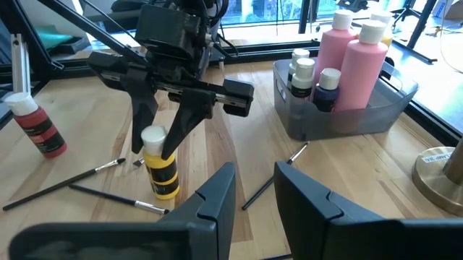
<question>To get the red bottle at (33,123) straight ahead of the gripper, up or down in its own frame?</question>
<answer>down</answer>
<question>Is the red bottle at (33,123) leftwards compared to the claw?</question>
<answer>Yep</answer>
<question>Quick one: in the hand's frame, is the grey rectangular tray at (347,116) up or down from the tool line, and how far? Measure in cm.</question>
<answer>down by 4.6</answer>
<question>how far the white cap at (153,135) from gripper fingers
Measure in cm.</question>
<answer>16.3</answer>
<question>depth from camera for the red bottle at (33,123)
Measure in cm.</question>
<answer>31.8</answer>
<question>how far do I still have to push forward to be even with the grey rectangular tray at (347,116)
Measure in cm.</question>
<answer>23.2</answer>
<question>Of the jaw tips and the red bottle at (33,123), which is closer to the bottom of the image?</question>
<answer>The jaw tips</answer>
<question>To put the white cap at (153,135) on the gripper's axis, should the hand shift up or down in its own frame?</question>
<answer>down</answer>
